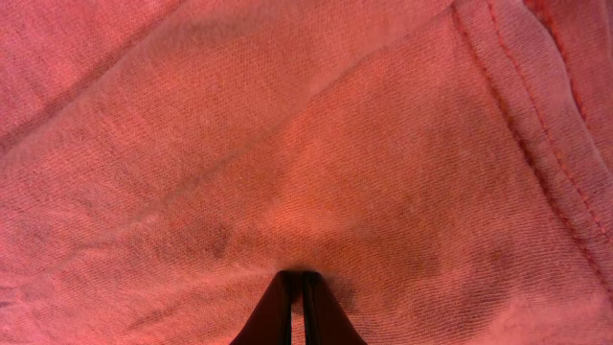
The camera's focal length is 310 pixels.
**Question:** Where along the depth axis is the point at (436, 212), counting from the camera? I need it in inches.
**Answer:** The camera is 3.7 inches from the point at (436, 212).

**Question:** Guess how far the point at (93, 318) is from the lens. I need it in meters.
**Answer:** That's 0.106 meters.

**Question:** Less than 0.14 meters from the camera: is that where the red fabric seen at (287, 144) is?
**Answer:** yes

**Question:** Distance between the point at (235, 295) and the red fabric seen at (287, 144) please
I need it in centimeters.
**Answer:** It comes to 5.3 centimeters.

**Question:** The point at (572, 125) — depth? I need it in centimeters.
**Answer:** 8.3 centimeters or so.

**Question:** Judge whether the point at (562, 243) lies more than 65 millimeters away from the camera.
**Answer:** yes

